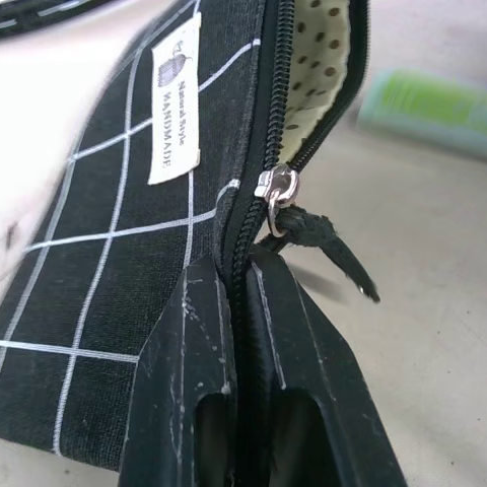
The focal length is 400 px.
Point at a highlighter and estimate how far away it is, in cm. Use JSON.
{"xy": [446, 107], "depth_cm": 17.2}
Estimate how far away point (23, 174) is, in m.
0.207
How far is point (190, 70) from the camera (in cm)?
13.9
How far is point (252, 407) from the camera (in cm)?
6.4
